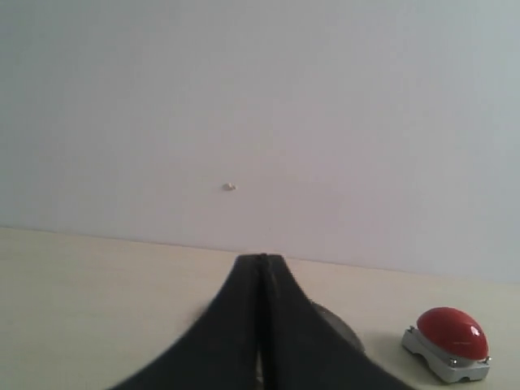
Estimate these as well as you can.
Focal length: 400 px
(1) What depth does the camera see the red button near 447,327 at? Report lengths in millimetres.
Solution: Somewhere near 503 millimetres.
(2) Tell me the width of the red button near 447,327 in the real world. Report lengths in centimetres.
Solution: Somewhere near 5.4 centimetres.
